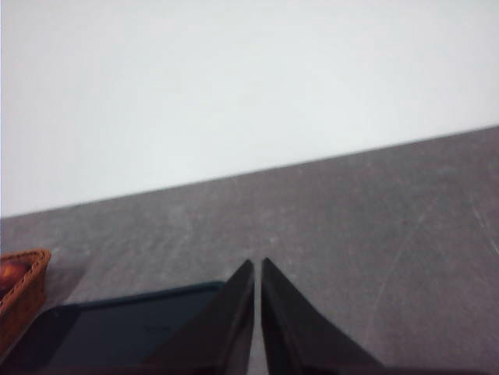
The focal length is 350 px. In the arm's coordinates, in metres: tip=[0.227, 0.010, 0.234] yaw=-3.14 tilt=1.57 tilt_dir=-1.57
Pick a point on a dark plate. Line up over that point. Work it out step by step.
Dark plate: pixel (118, 332)
Where the gripper would land: below the picture
Offset right in the picture ≈ -0.222 m
Offset up in the picture ≈ 0.225 m
Picture right, in the arm's axes = (cos(yaw), sin(yaw)) = (cos(-3.14), sin(-3.14)) = (-1.000, -0.002)
Picture up, in the arm's axes = (-sin(yaw), cos(yaw)) = (0.002, -1.000)
Move = offset right × picture right + offset up × picture up = -0.222 × (-1.000, -0.002) + 0.225 × (0.002, -1.000) = (0.222, -0.225) m
Target = tip + move = (0.227, 0.010) + (0.222, -0.225) = (0.449, -0.215) m
Length of the move = √(0.222² + (-0.225)²) = 0.316 m
Lined up before moving (within 0.02 m)? 0.316 ≥ 0.02, so no
